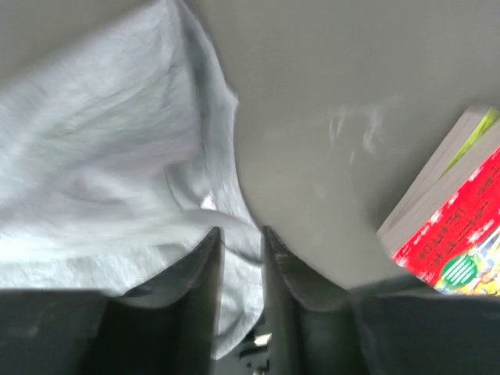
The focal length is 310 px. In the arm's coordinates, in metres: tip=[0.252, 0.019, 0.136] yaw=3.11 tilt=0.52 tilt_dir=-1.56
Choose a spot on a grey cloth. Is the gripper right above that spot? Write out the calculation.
Grey cloth: at (119, 177)
Spot straight below the gripper: (247, 162)
Error right in the picture ≈ -0.116 m
Error up in the picture ≈ -0.016 m
Picture right, in the arm's axes = (cos(yaw), sin(yaw)) = (cos(3.11), sin(3.11)) = (-1.000, 0.032)
Picture up, in the arm's axes = (-sin(yaw), cos(yaw)) = (-0.032, -1.000)
Move = error right * picture right + error up * picture up = -0.116 * (-1.000, 0.032) + (-0.016) * (-0.032, -1.000) = (0.117, 0.012) m
Goal = tip + move = (0.252, 0.019) + (0.117, 0.012) = (0.369, 0.031) m
Length of the move = sqrt(0.117^2 + 0.012^2) = 0.118 m
Lined up (within 0.02 m)? 0.118 >= 0.02, so no
